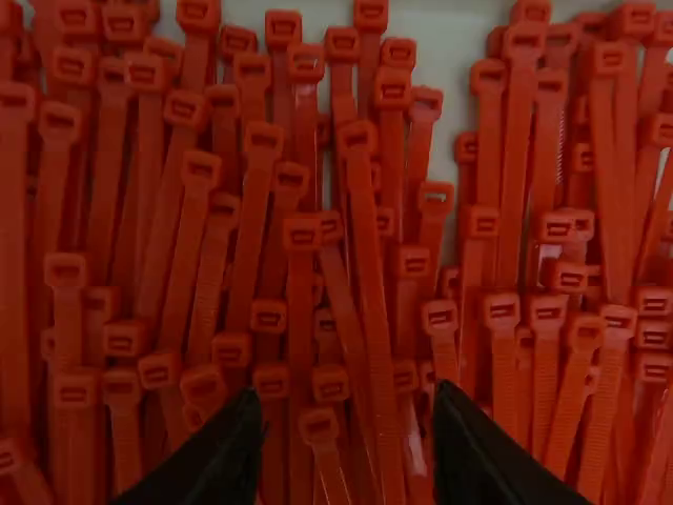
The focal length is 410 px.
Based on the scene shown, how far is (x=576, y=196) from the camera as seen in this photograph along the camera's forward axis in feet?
0.371

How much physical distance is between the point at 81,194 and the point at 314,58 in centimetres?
6.6

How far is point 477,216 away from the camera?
0.101 m

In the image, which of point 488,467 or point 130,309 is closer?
point 488,467

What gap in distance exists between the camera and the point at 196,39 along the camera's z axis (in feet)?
0.331

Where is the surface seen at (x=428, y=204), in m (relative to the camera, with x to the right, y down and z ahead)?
(0.022, -0.014, 0.108)

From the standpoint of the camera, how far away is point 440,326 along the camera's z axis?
10.5 centimetres

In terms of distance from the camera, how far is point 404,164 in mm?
109

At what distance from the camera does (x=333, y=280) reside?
10.4cm

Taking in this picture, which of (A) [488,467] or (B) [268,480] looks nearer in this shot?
(A) [488,467]

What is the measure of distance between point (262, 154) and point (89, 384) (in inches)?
2.68

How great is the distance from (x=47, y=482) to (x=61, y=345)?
36mm

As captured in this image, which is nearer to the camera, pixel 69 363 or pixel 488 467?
pixel 488 467

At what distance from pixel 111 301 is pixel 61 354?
0.056 feet

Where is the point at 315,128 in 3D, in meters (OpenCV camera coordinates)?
(-0.008, -0.033, 0.105)

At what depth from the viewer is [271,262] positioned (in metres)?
0.104

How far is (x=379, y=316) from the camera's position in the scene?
0.337 ft
